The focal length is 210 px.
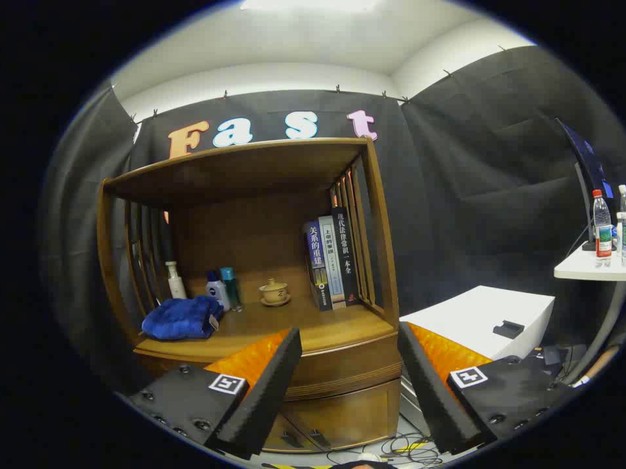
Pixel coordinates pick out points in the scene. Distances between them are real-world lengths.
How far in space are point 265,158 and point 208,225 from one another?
0.398 metres

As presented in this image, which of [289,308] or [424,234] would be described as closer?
[289,308]

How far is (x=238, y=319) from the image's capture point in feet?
1.642

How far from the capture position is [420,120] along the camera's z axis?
3.531 feet

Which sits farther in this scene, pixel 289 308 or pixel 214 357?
pixel 289 308

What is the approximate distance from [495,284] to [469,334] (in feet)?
2.268

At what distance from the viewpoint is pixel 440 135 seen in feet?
3.260

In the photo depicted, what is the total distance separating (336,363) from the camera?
0.306 meters

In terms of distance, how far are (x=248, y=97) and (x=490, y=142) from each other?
142.3cm

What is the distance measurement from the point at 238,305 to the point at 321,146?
0.537 meters

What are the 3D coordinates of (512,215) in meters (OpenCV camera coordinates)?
(0.959, -0.123, 0.700)

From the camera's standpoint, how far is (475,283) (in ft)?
3.007

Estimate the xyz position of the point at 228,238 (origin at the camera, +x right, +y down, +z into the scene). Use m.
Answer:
(-0.278, 0.011, 0.662)

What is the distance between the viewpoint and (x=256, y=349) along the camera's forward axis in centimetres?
11.1

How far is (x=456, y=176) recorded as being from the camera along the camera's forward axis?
964 millimetres

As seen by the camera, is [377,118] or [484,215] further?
[377,118]

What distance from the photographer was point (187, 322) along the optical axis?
0.357m

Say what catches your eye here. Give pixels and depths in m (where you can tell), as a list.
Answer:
- brown wooden cabinet [249,176]: 0.463 m
- white side table [604,273]
- crumpled blue cloth [182,319]: 0.371 m
- saucer [275,302]: 0.580 m
- white box [484,316]: 0.450 m
- white bottle [175,280]: 0.529 m
